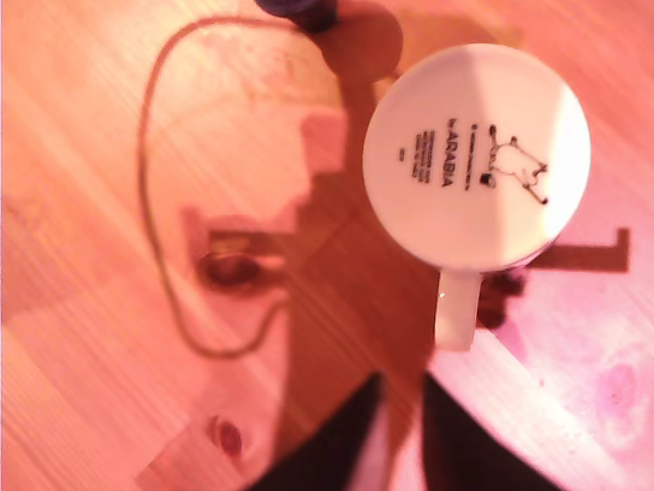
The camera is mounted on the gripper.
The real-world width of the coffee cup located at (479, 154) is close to 2.7 inches.
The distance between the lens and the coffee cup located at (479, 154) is 6.7 inches.
